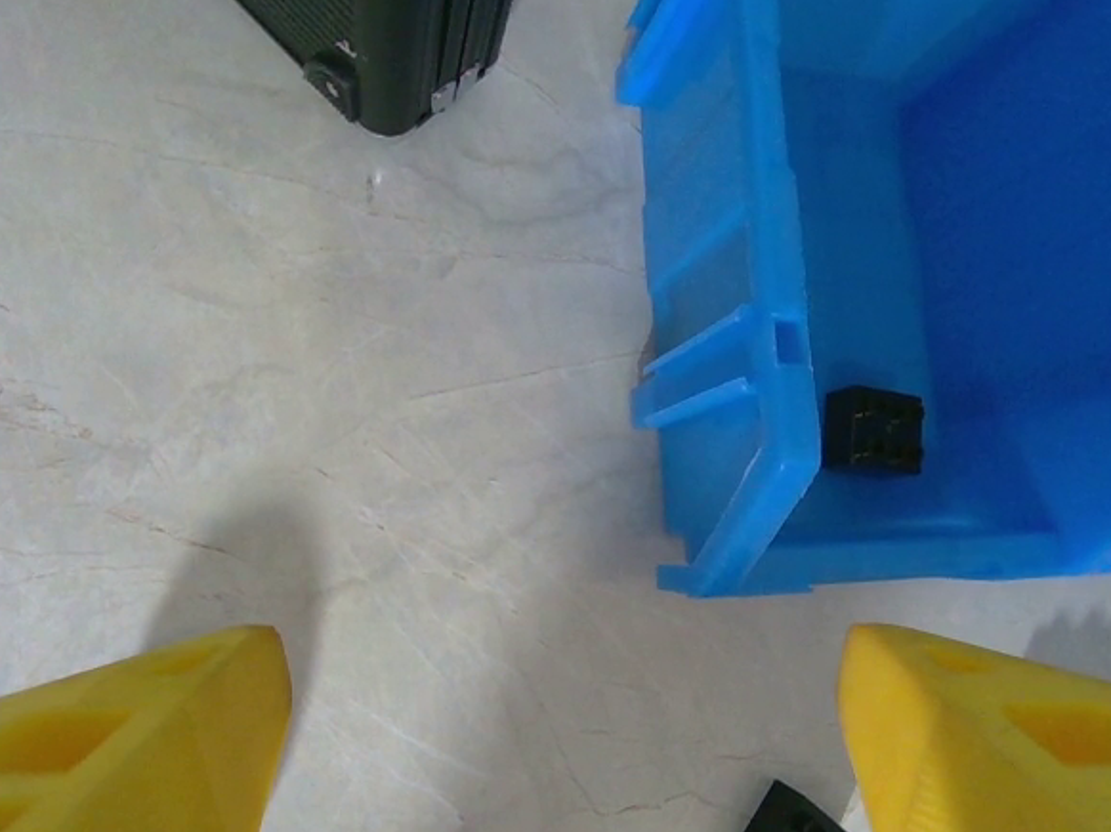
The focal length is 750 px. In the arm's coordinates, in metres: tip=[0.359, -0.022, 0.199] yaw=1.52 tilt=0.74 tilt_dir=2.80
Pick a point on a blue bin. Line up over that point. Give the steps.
Blue bin: at (913, 124)
Spot straight below the gripper: (428, 607)
Gap right in the image ≈ 0.214 m
Gap up in the image ≈ 0.213 m
Image right, in the arm's axes = (cos(yaw), sin(yaw)) = (cos(1.52), sin(1.52)) = (0.051, 0.999)
Image up, in the arm's axes = (-sin(yaw), cos(yaw)) = (-0.999, 0.051)
Move = gap right · image right + gap up · image up = 0.214 · (0.051, 0.999) + 0.213 · (-0.999, 0.051) = (-0.202, 0.225) m
Target = tip + move = (0.359, -0.022) + (-0.202, 0.225) = (0.157, 0.203) m
Length of the move = √((-0.202)² + 0.225²) = 0.302 m
Already lined up (within 0.02 m)? 0.302 ≥ 0.02, so no
